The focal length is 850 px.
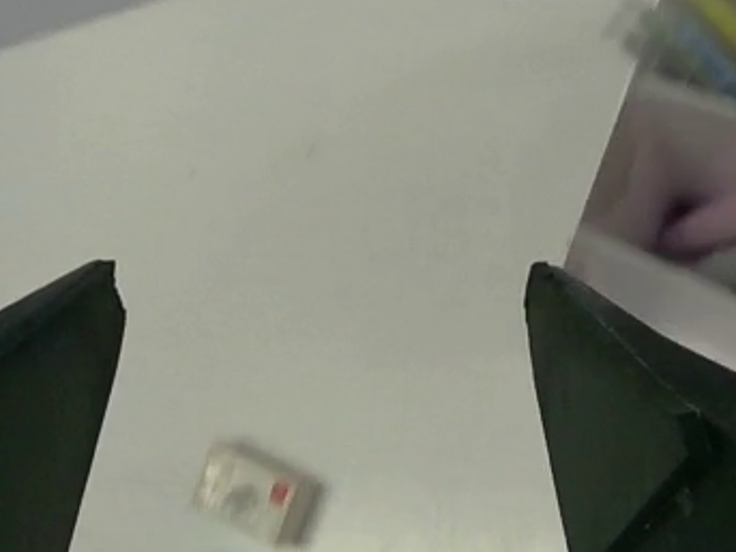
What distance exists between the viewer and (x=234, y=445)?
0.426 meters

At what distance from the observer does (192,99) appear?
519mm

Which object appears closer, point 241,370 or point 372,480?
point 372,480

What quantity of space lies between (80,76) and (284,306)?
0.852ft

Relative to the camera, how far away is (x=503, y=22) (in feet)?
1.436

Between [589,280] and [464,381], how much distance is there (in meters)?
0.095

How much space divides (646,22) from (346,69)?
0.241 m

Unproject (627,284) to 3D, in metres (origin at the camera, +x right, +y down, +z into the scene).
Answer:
(0.092, 0.003, 0.304)

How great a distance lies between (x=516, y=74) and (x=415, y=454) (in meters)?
0.193

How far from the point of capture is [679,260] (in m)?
0.334

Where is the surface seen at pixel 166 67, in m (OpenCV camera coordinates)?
(-0.133, -0.136, 0.539)

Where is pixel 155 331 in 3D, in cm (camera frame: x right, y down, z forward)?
(-11.8, 3.0, 47.1)

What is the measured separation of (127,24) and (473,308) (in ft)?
1.110

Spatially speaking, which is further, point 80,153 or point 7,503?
point 80,153

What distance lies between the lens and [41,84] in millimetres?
591

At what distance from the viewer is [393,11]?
1.550 feet

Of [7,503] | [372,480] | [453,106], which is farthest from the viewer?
[453,106]

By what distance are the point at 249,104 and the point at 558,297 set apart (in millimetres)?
395

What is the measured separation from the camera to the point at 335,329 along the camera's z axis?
0.422 meters

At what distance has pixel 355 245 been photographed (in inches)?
17.01

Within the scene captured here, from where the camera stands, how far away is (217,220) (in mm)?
477

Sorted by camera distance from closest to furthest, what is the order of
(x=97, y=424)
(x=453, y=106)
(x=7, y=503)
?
(x=7, y=503), (x=97, y=424), (x=453, y=106)

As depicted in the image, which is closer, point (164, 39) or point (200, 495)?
point (200, 495)
